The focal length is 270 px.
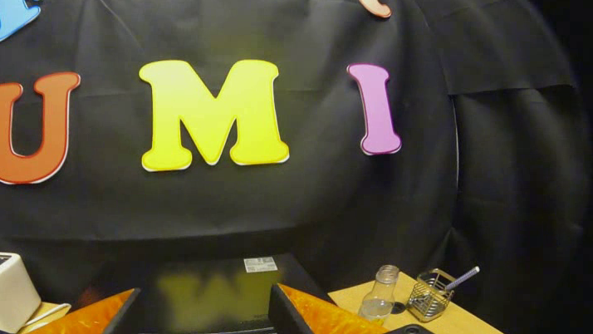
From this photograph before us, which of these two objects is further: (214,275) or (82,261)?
(82,261)

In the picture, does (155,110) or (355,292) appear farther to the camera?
(355,292)

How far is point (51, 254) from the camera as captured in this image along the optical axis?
36.1cm

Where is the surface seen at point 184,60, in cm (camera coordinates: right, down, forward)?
(-23.3, -28.2, 51.9)

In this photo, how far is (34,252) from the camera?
0.34 meters

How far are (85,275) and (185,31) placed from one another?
2.279 feet

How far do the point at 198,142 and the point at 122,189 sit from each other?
0.20 m

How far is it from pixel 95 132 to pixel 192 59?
11.34 inches

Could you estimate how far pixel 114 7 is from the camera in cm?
42.8

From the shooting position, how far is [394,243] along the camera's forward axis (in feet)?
2.54

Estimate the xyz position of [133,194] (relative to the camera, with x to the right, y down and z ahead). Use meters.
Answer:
(-0.338, 0.066, 0.475)

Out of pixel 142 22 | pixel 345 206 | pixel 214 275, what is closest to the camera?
pixel 214 275

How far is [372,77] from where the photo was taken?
714 millimetres

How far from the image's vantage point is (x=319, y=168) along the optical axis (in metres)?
0.66

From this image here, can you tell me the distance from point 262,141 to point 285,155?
6.7cm

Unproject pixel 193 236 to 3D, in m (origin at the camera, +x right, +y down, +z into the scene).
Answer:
(-0.219, 0.175, 0.532)

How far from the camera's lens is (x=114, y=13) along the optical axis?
43.1cm

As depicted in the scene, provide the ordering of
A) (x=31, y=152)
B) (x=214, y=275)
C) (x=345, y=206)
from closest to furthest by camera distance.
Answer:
1. (x=214, y=275)
2. (x=31, y=152)
3. (x=345, y=206)

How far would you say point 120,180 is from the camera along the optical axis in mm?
462

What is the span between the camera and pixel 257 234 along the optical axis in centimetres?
59.4

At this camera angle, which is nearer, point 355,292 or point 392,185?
point 355,292

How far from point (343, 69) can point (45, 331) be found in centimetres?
78.1

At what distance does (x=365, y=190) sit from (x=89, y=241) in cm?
70.2
